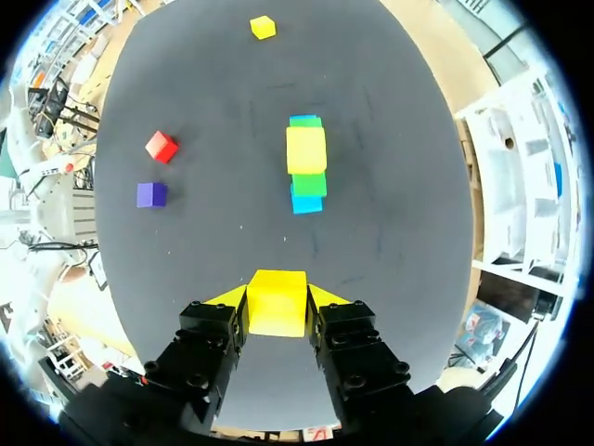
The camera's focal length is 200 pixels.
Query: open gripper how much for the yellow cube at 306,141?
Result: 2.9 cm
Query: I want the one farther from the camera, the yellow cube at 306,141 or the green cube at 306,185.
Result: The green cube
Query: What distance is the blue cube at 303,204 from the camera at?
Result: 20.2 cm
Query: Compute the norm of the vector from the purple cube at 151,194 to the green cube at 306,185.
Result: 18.8 cm
